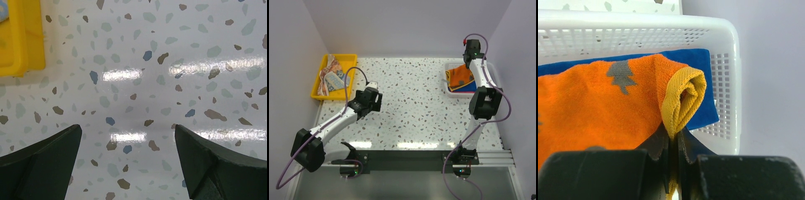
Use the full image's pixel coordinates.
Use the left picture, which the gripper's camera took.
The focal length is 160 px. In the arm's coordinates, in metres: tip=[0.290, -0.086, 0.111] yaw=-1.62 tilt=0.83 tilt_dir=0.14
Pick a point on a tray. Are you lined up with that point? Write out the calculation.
Tray: pixel (25, 41)
Spot straight below the gripper: (143, 115)
Error right in the image ≈ -0.149 m
Error up in the image ≈ 0.101 m
Image right, in the arm's axes = (cos(yaw), sin(yaw)) = (cos(-1.62), sin(-1.62)) = (-0.049, -0.999)
Image up, in the arm's axes = (-sin(yaw), cos(yaw)) = (0.999, -0.049)
Move = error right × image right + error up × image up = -0.149 × (-0.049, -0.999) + 0.101 × (0.999, -0.049) = (0.108, 0.144) m
Target = tip + move = (0.290, -0.086) + (0.108, 0.144) = (0.398, 0.058) m
Length of the move = √(0.108² + 0.144²) = 0.180 m
Lined up (within 0.02 m)? 0.180 ≥ 0.02, so no
